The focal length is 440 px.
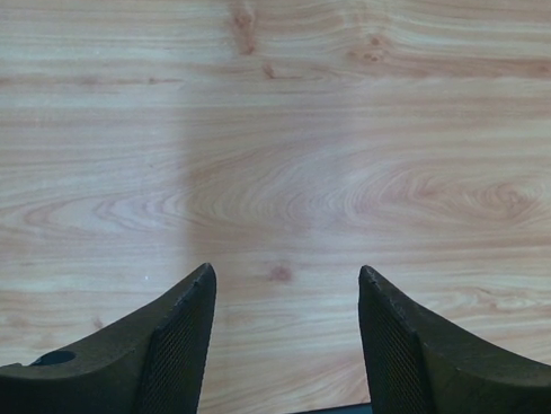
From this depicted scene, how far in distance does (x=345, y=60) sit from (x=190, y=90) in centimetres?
10.7

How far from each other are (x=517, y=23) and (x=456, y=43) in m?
0.05

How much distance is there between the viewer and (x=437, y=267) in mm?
344

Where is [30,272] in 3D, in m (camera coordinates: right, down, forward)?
(-0.160, 0.043, 0.290)

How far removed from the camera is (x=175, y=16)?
0.28 meters

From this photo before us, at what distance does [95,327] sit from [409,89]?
0.28 metres

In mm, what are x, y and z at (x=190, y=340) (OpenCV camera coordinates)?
(-21, 33, 110)

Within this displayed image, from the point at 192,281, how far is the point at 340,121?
0.21 metres

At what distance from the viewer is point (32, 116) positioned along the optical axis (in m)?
0.28

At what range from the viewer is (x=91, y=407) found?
56 millimetres

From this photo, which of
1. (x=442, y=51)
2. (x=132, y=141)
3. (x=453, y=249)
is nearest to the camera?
(x=132, y=141)

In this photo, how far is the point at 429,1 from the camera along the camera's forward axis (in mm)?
309

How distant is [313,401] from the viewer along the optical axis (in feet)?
1.12

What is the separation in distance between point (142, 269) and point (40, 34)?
15.9 centimetres

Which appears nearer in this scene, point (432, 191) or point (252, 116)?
point (252, 116)

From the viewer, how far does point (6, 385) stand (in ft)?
0.14

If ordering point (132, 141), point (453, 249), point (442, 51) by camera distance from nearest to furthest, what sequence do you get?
point (132, 141) < point (442, 51) < point (453, 249)

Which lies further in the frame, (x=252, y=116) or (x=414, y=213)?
(x=414, y=213)

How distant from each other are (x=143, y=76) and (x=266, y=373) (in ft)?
0.75

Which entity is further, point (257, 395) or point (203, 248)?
point (257, 395)

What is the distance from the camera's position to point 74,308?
0.981 feet

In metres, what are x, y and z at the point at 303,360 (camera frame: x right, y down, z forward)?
(0.022, 0.118, 0.336)

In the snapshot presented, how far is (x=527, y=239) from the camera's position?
0.35 metres
